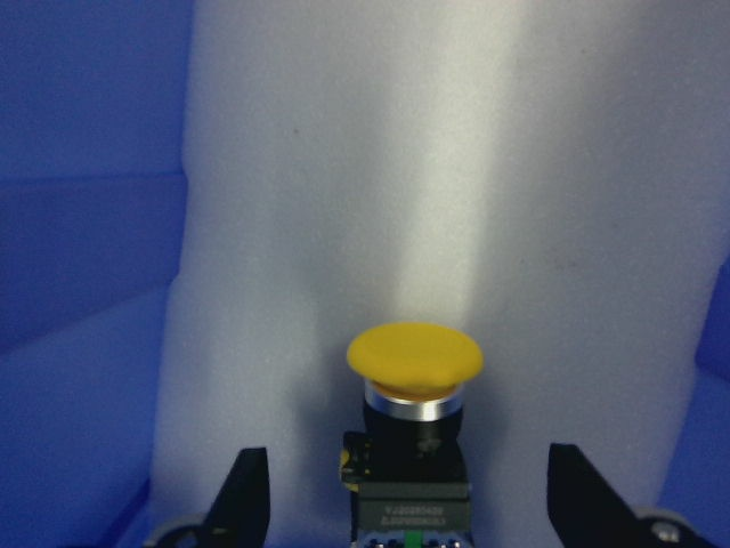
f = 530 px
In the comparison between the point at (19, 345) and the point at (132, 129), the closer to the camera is the point at (19, 345).
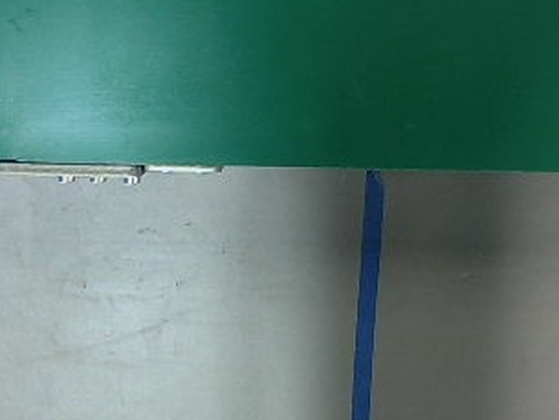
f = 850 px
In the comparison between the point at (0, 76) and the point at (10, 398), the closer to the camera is the point at (0, 76).
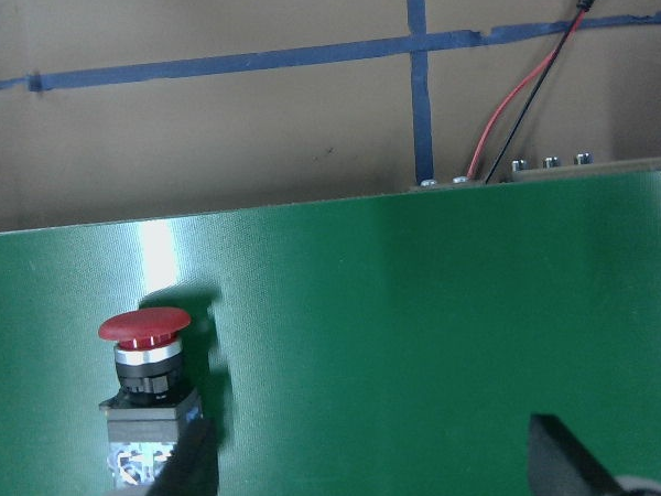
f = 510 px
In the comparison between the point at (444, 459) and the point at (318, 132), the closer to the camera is the point at (444, 459).
